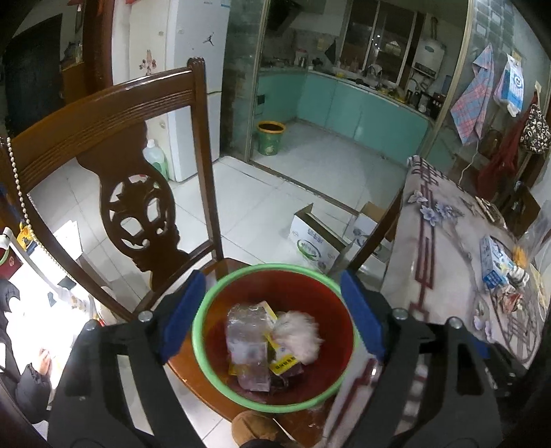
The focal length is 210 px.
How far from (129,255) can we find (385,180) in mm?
2233

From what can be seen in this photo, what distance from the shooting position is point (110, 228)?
0.29 metres

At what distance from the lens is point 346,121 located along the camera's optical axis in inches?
94.18

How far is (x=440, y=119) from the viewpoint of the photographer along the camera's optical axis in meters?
0.81

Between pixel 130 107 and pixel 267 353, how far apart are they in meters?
0.49

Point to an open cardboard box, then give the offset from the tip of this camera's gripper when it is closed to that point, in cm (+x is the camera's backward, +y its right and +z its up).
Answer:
(315, 241), offset (-95.3, 21.3, -9.5)

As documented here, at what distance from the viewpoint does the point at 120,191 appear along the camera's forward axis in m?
0.30

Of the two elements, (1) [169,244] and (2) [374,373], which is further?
(1) [169,244]

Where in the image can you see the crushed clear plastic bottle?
(246, 341)

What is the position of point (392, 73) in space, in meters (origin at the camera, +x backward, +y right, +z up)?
(-2.090, 1.629, 1.962)

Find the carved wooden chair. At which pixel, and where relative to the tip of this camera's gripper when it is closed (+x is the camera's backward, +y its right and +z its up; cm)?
[114,144], offset (-12.5, -25.8, 15.0)

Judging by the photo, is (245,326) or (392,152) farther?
(392,152)

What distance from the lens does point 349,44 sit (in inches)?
84.45

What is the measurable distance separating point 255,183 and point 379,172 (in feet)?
4.55

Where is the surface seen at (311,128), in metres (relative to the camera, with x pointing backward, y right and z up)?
(-2.595, 0.485, 1.151)

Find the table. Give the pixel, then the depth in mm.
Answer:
(444, 262), 300 mm

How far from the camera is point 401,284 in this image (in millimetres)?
268

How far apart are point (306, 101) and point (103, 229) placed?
8.722ft

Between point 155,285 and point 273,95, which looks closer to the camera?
point 155,285

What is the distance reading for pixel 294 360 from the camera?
32.5cm

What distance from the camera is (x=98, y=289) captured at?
0.28 meters
